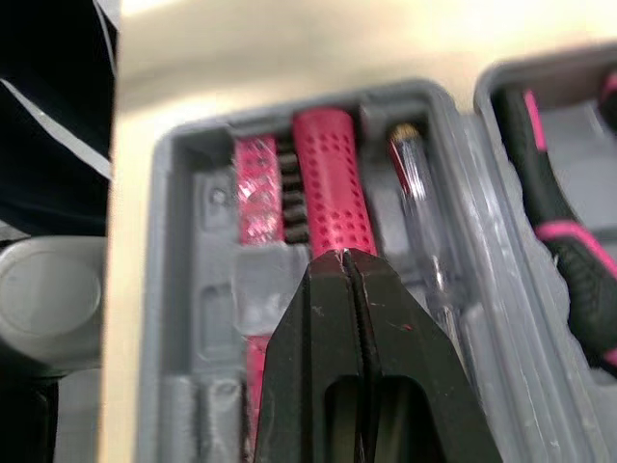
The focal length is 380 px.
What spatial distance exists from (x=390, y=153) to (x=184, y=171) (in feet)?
0.28

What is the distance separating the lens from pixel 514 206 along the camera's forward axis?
122mm

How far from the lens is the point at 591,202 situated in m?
0.12

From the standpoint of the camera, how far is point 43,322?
235 mm

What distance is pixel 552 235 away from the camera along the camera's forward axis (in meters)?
0.12

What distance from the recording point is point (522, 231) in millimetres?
119

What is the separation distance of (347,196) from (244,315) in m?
0.05

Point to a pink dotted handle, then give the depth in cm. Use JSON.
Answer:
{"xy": [333, 182], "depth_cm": 13.5}

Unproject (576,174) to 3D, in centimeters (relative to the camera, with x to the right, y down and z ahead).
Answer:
(9.1, -2.0, 12.9)

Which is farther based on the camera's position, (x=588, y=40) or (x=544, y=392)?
(x=588, y=40)

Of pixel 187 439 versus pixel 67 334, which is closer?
pixel 187 439

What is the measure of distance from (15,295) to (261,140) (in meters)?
0.20

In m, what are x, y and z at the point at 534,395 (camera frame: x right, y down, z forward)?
(0.060, 0.045, 0.102)

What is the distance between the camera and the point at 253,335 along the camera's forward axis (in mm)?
124

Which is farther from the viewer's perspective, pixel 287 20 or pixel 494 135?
pixel 287 20

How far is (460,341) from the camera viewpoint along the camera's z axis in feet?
0.38

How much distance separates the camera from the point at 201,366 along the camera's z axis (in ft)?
0.43

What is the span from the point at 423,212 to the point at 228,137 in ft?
0.28
